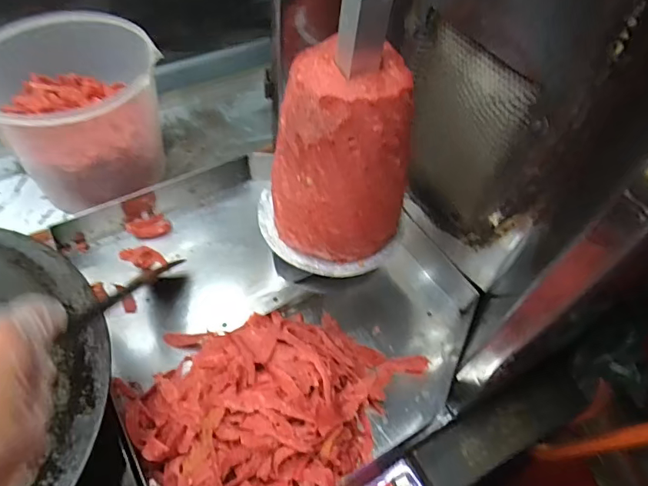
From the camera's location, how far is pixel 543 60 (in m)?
0.335

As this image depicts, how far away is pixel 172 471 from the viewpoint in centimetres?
40.3

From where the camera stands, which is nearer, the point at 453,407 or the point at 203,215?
the point at 453,407

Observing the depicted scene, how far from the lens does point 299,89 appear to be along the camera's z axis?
31.0 cm

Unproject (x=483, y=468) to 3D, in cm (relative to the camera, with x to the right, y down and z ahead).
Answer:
(16.0, 22.7, 47.9)

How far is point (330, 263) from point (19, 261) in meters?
0.291

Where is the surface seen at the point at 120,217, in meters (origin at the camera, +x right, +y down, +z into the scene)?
(-0.260, -0.033, 0.594)

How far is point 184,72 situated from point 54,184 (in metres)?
0.341

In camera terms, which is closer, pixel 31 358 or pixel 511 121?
pixel 31 358

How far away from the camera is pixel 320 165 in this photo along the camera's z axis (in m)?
0.336

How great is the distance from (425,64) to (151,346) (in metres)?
0.422

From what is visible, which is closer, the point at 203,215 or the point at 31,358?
the point at 31,358

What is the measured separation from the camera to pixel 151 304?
1.767ft

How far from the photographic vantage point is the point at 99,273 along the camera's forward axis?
0.544 metres

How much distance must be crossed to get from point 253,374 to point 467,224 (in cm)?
25.9

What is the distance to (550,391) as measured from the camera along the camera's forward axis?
0.519 meters

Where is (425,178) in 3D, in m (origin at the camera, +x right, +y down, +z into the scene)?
(0.109, -0.069, 0.511)

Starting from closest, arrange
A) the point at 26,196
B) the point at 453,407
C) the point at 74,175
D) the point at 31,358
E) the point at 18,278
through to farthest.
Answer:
the point at 31,358
the point at 18,278
the point at 453,407
the point at 74,175
the point at 26,196

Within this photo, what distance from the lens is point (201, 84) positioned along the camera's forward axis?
0.825m

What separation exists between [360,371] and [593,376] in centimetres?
25.5

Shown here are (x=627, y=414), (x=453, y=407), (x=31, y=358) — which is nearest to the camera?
(x=31, y=358)

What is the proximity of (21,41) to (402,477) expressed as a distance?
675 millimetres

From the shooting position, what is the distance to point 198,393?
444 mm
